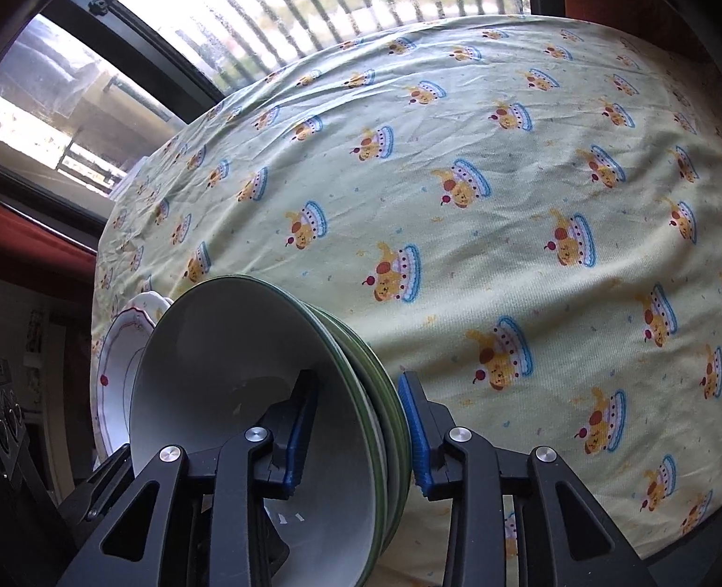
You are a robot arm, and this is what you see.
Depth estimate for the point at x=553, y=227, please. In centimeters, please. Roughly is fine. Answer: I'd say 15 cm.
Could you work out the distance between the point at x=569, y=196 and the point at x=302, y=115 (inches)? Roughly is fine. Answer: Approximately 10 in.
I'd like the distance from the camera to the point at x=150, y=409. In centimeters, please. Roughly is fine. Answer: About 11 cm from the camera.
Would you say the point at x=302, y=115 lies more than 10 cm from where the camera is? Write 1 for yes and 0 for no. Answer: 1
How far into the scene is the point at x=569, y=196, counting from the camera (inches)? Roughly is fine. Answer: Its depth is about 6 in.
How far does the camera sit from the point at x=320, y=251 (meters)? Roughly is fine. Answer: The depth is 0.20 m.
